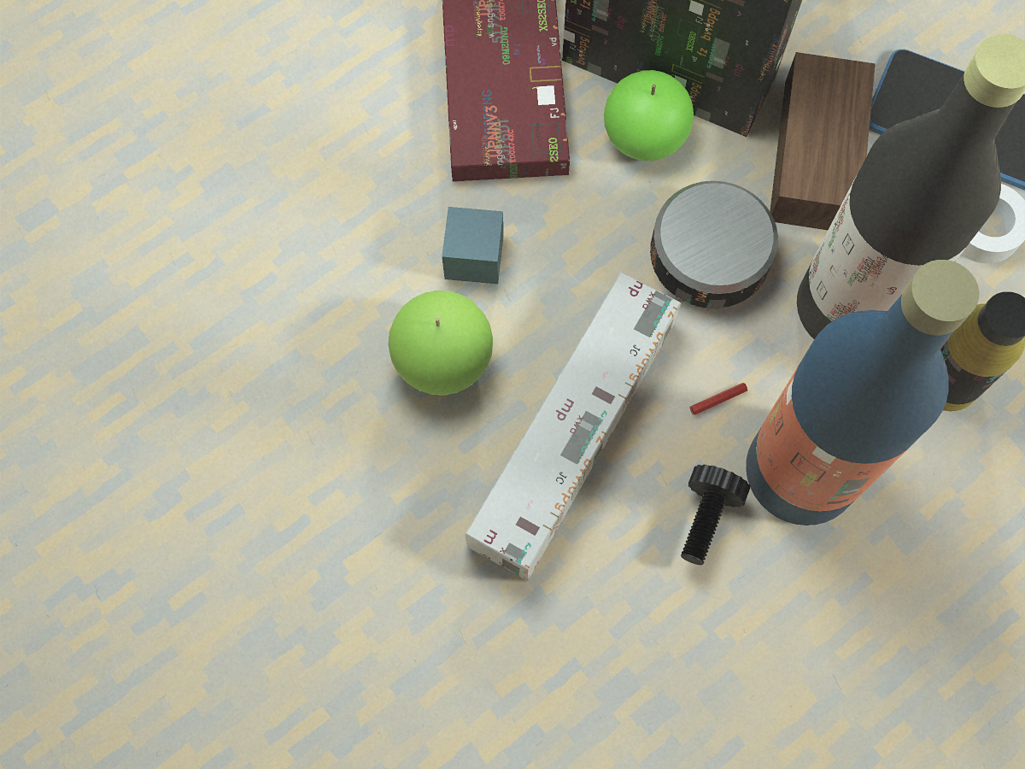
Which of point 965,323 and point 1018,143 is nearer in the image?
point 965,323

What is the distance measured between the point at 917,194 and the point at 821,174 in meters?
0.20

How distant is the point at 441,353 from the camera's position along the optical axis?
2.698ft

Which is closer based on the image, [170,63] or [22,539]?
[22,539]

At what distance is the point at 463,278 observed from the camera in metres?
0.90

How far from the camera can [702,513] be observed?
826mm

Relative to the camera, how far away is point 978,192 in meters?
0.69

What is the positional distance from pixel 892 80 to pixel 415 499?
466 mm

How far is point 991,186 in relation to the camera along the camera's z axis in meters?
0.70

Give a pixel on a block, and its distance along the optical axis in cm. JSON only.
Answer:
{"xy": [472, 245], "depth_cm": 87.2}

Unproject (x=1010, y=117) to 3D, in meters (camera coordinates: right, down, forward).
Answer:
(0.363, -0.194, 0.937)

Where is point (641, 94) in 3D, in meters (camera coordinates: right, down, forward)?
(0.089, -0.200, 0.887)

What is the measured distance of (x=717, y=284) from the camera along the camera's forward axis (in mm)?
865

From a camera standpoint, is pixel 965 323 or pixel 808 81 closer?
pixel 965 323

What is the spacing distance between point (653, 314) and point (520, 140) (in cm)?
16.6

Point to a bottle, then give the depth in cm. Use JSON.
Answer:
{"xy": [984, 348], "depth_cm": 78.4}

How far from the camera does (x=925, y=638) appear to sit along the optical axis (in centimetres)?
82.2

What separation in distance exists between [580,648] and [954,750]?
240 millimetres

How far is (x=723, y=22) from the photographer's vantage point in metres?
0.83
